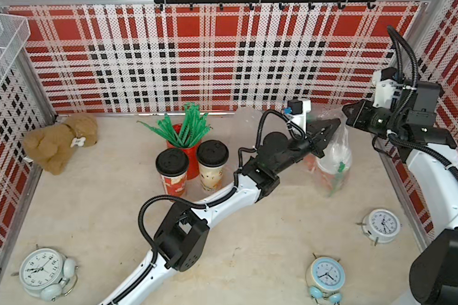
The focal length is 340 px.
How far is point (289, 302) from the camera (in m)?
0.827
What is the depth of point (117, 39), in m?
1.038
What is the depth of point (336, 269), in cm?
83.3
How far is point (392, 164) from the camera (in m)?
1.145
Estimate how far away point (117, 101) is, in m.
1.244
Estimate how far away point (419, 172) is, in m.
0.563
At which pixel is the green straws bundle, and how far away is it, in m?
(195, 124), 0.974 m
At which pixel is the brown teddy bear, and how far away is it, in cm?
(52, 146), 99.3 cm
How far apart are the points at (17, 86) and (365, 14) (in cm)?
107.6
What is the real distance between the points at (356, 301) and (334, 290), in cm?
7.6
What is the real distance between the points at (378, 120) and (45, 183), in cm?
93.8
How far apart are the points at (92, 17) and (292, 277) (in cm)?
90.2
